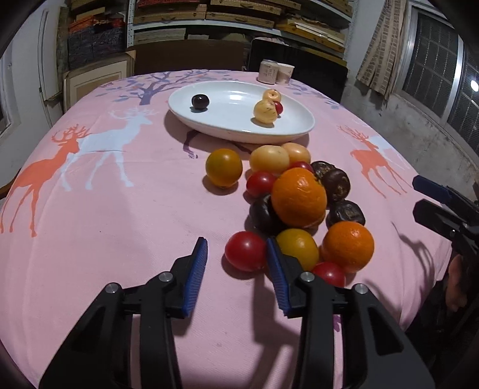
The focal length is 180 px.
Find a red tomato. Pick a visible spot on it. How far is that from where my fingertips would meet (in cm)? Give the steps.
Where the fingertips would meet: pixel (236, 245), depth ≈ 13.1 cm
Red tomato: pixel (245, 250), depth ≈ 11.8 cm
Ahead = object depth - fingertip depth = 11.8 - 13.1 = -1.3 cm
Right of the fingertips ≈ 0.6 cm
Down from the fingertips ≈ 0.1 cm
Total distance = sqrt(ahead^2 + right^2 + down^2) = sqrt((-1.3)^2 + 0.6^2 + 0.1^2) = 1.4 cm
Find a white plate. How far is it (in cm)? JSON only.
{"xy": [227, 118], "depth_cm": 28.8}
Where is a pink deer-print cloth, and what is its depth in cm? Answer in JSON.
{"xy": [123, 204], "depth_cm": 15.1}
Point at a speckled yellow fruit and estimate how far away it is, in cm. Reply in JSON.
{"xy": [295, 242], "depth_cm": 11.5}
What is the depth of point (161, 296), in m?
0.06
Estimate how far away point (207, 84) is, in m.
0.34
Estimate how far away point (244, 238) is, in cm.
12.4
